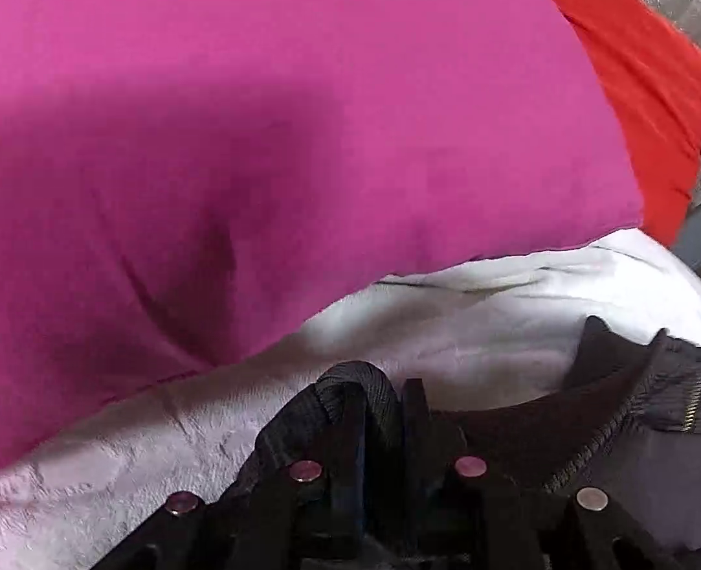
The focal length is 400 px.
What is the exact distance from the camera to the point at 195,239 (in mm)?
78

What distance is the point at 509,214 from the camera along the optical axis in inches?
4.66

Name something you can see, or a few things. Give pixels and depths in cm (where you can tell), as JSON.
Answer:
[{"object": "pink pillow", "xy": [180, 105], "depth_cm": 7.1}, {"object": "white bedspread", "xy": [19, 546]}]

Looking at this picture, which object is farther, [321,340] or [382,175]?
[321,340]

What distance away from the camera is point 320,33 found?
83 mm

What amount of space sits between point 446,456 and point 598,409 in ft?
0.378

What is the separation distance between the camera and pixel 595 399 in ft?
0.496

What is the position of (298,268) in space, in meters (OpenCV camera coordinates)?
(-0.012, -0.004, 0.092)

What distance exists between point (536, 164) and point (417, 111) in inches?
2.05

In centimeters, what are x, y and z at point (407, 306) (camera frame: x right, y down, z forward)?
(3.0, 1.1, 20.6)

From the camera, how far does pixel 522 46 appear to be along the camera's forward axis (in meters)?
0.117

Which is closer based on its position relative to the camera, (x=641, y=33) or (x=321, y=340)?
(x=321, y=340)

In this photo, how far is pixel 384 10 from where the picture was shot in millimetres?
90

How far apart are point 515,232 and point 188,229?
10.1 cm

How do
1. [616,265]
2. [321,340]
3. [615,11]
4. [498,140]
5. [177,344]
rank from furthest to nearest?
[615,11] → [616,265] → [321,340] → [498,140] → [177,344]

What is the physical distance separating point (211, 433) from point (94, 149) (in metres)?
0.110

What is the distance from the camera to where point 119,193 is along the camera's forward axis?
0.225 ft

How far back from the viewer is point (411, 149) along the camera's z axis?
9.5cm
